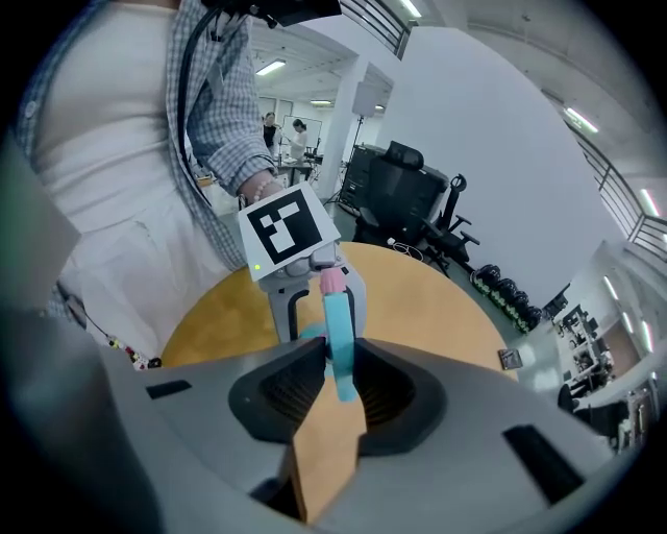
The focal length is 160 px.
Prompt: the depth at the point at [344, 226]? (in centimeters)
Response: Approx. 218.9 centimeters.

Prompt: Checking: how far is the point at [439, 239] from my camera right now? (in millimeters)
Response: Approx. 1601 millimeters.

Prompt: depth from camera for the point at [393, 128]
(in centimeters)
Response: Approx. 195.4 centimeters.

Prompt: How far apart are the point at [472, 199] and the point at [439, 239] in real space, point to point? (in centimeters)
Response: Approx. 80.6 centimeters.

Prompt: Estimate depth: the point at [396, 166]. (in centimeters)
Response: Approx. 114.2 centimeters.

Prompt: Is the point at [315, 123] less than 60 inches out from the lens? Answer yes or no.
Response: No.

